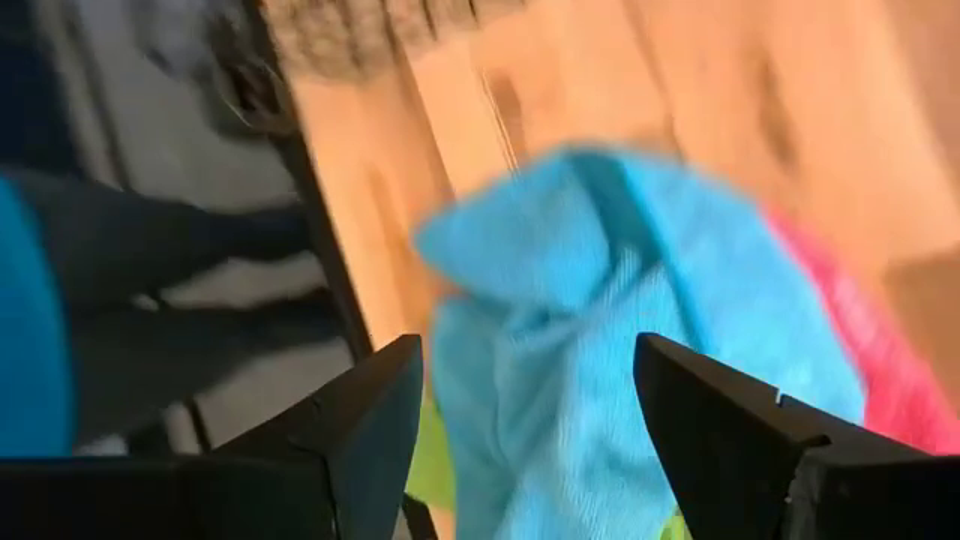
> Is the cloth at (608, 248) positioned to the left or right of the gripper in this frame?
The side of the gripper that the cloth at (608, 248) is on is the right.
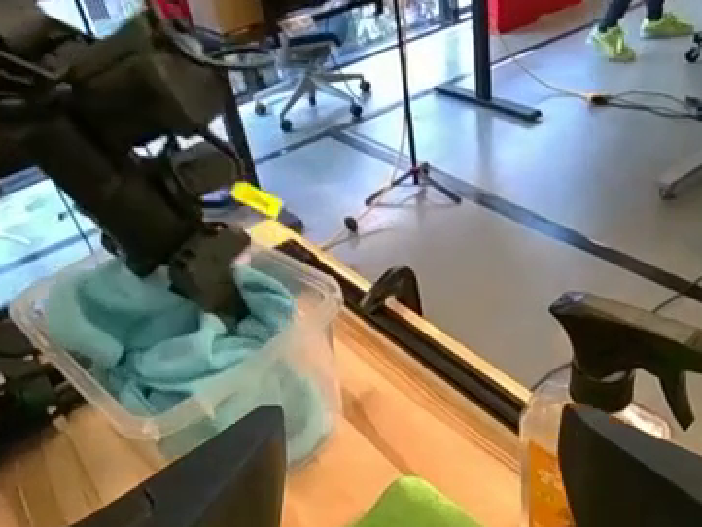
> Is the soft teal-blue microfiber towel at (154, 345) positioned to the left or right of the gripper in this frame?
The side of the gripper that the soft teal-blue microfiber towel at (154, 345) is on is the left.
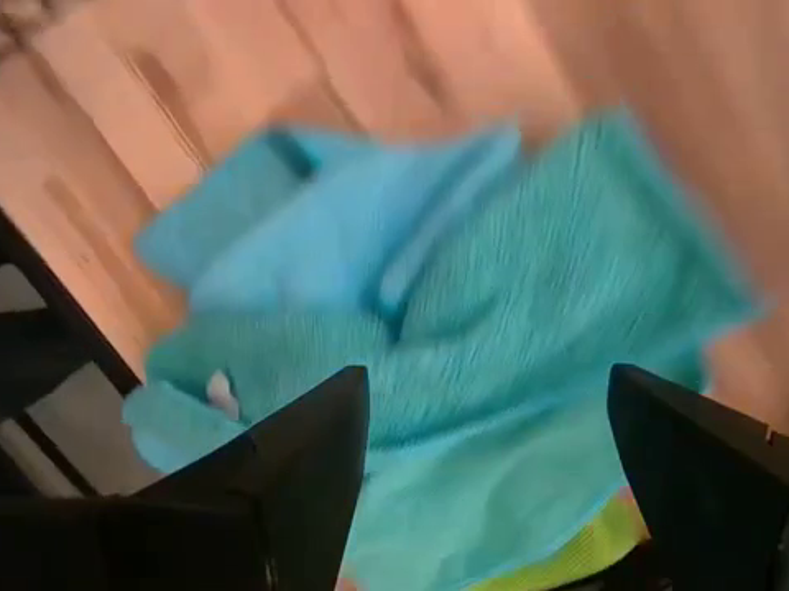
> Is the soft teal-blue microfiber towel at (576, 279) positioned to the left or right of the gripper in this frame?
The side of the gripper that the soft teal-blue microfiber towel at (576, 279) is on is the right.
